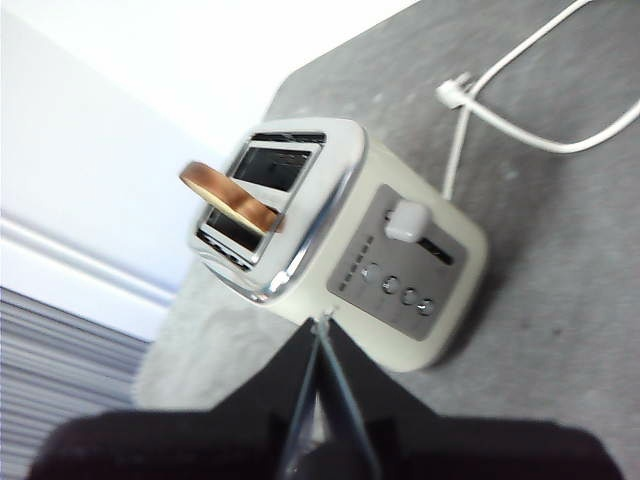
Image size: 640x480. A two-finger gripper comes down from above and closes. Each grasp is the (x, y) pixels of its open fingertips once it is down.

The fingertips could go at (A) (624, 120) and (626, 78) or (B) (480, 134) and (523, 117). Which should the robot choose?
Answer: B

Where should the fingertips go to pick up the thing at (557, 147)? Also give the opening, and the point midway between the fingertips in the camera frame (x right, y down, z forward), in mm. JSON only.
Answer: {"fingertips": [[491, 137], [511, 115]], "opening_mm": 28, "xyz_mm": [177, -114, 462]}

